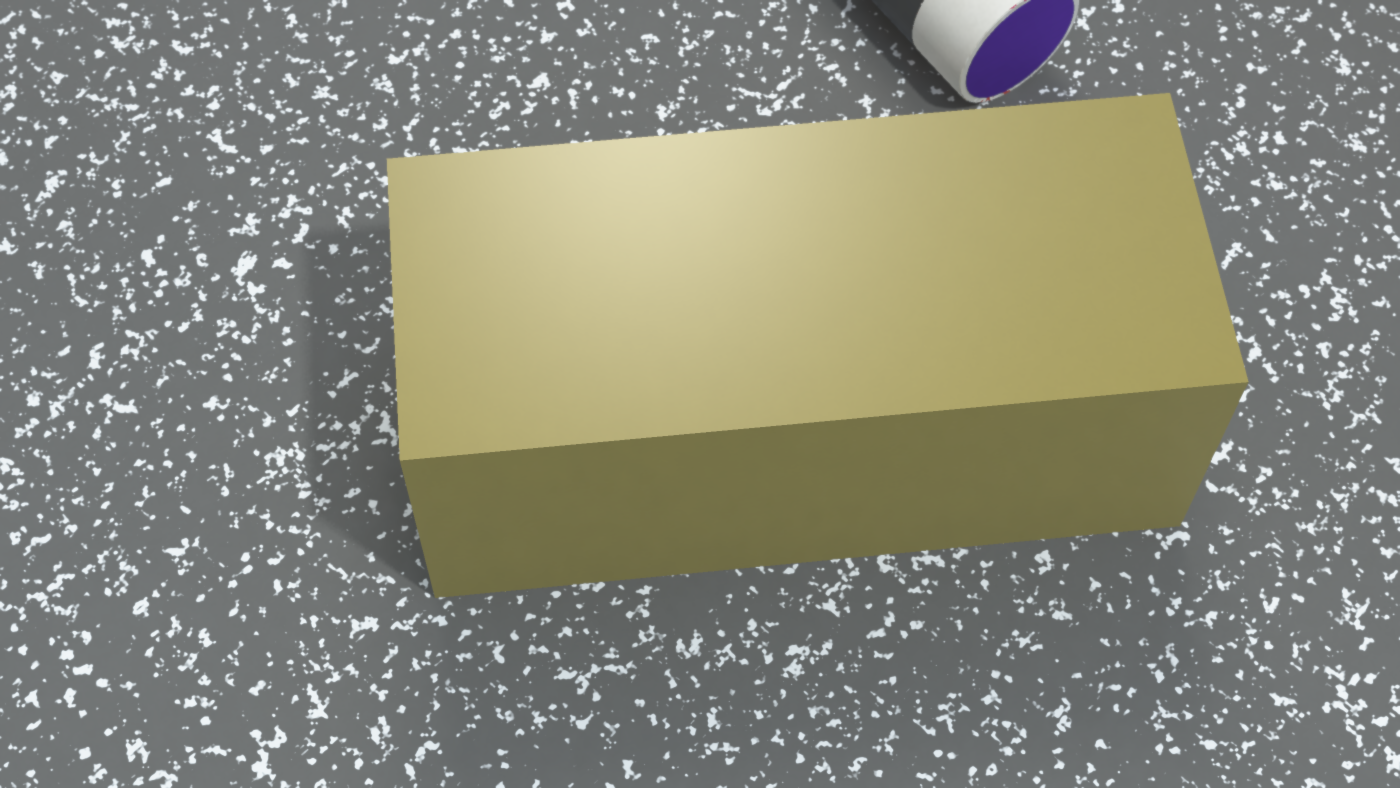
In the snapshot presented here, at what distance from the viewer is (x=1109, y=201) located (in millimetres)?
303

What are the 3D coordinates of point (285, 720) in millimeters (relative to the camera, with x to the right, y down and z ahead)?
(-62, 49, 312)

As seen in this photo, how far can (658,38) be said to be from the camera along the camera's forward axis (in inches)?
14.77

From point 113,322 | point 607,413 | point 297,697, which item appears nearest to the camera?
point 607,413

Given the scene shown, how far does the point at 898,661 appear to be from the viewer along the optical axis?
1.040ft

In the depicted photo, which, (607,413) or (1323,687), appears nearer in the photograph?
(607,413)

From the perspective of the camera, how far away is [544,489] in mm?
294

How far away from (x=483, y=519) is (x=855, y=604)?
6.1cm

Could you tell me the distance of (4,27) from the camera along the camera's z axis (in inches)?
14.78

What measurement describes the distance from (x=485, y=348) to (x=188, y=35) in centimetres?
11.9

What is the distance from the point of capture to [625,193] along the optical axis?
0.30 meters

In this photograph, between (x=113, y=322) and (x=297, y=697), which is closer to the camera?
(x=297, y=697)

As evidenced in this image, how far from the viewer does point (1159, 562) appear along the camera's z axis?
325 mm

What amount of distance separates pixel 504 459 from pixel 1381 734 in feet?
0.45

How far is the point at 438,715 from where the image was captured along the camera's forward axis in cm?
31.2

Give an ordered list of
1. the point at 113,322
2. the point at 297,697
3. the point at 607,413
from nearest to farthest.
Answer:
the point at 607,413, the point at 297,697, the point at 113,322

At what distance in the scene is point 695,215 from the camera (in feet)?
0.99

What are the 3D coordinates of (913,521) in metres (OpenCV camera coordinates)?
(0.032, 0.019, 0.316)

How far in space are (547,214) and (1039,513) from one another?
0.286 ft

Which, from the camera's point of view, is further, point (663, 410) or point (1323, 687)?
point (1323, 687)

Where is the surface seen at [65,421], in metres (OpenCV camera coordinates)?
(-0.102, 0.004, 0.336)

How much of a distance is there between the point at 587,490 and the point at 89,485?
0.09 meters

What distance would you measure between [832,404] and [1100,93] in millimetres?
113
